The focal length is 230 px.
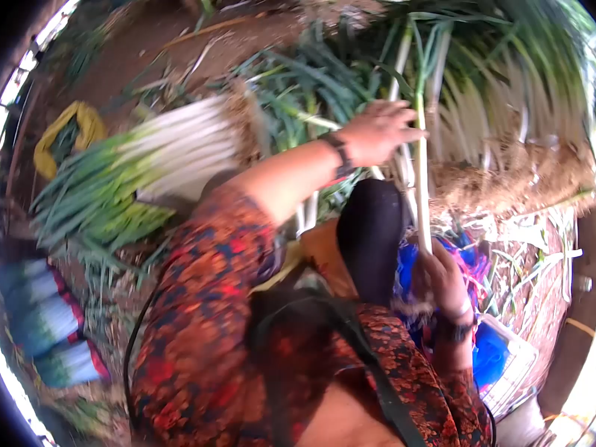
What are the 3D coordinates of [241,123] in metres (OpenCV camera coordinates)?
(-0.137, -0.235, 0.493)

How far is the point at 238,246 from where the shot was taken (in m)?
0.219

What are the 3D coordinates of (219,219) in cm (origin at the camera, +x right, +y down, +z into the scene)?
(-7.8, -0.5, 21.9)

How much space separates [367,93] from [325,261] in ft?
2.057

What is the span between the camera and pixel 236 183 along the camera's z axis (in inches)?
9.94

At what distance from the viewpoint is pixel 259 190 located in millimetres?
246

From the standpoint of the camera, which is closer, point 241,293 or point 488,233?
point 241,293

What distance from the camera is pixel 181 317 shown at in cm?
15.0

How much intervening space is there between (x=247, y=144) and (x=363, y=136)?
0.954 feet

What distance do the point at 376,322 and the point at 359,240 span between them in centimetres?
13.8

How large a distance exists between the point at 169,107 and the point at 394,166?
41.95 inches

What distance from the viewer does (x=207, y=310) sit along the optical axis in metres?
0.162

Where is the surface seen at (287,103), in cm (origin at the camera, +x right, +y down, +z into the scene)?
(-4.8, -47.5, 81.8)

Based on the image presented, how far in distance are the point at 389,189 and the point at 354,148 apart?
0.325 feet

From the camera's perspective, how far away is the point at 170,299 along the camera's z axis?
0.161 meters

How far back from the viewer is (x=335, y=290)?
0.385 m

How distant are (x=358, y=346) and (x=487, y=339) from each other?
742mm

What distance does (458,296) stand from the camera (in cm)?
27.5

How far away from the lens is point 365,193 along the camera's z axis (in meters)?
0.359
